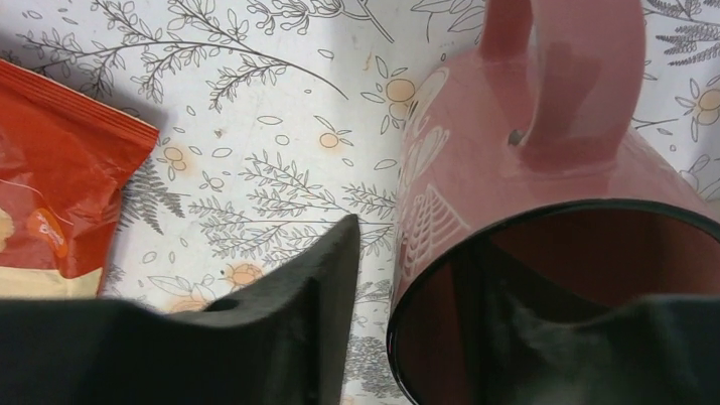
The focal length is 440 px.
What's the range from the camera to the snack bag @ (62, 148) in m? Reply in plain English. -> Approximately 0.193 m.
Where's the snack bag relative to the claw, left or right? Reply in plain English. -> It's left for the snack bag.
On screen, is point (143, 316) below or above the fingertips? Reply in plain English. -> In the picture, point (143, 316) is below the fingertips.
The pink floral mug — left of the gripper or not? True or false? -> False.
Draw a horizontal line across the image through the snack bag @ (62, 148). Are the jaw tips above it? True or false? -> False.
